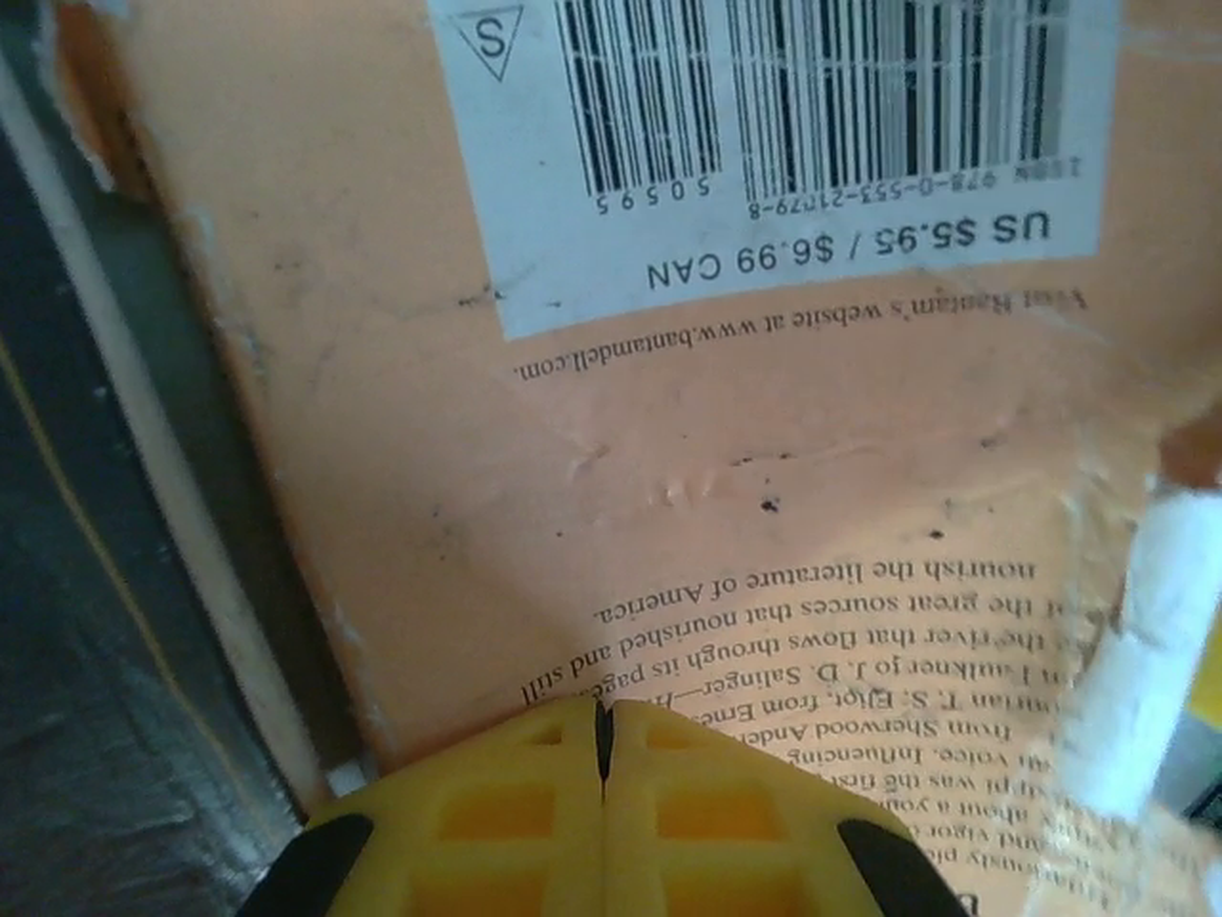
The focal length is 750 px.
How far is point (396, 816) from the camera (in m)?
0.07
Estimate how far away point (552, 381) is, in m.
0.08
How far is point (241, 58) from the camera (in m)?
0.06
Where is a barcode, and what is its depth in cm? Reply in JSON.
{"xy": [638, 71], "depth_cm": 7.1}
